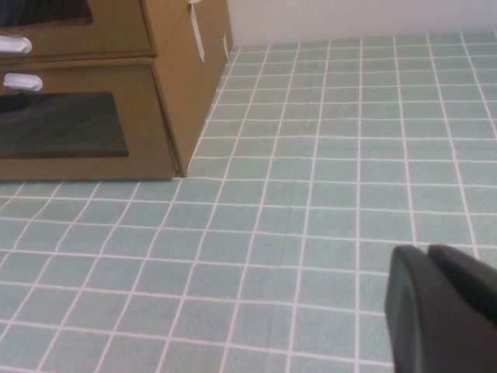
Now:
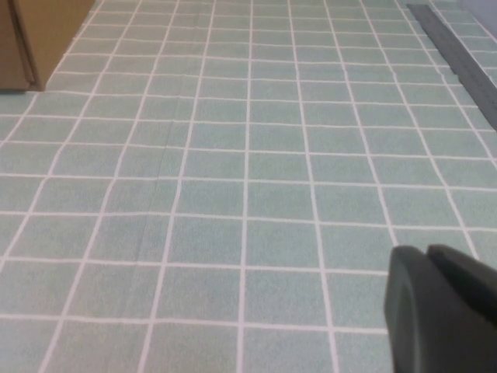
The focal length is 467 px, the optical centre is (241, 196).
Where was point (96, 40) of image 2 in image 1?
[224, 122]
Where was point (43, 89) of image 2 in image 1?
[185, 176]
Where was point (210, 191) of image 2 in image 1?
[326, 281]
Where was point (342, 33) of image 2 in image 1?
[450, 101]
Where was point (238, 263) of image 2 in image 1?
[353, 357]
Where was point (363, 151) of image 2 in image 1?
[470, 242]
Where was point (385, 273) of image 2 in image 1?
out of view
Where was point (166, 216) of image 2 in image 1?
[290, 305]
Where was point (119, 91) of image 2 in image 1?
[245, 175]
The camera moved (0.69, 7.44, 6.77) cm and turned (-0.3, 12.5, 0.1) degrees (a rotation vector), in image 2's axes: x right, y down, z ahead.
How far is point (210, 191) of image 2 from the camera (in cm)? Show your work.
Match in image 1: (326, 281)
Lens distortion: small
With the camera's turn undone = (326, 281) rotated by (0.3, -12.5, -0.1) degrees = (223, 277)
Shift in y = 277 - 191 = 86 px
Pixels from centre = 277 - 196 = 81 px
Depth = (focal length * move down - pixels from centre * move ahead) / shift = (467 * 7.44 - 81 * 6.77) / 86 = (3474.48 - 548.37) / 86 = 2926.11 / 86 = 34.0 cm
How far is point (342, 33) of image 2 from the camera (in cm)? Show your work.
Match in image 1: (450, 101)
Lens distortion: small
With the camera's turn undone = (450, 101) rotated by (0.3, -12.5, -0.1) degrees = (337, 105)
Shift in y = 105 - 33 = 72 px
Pixels from centre = 105 - 196 = -91 px
Depth = (focal length * move down - pixels from centre * move ahead) / shift = (467 * 7.44 - (-91) * 6.77) / 72 = (3474.48 - (-616.07)) / 72 = 4090.55 / 72 = 56.8 cm
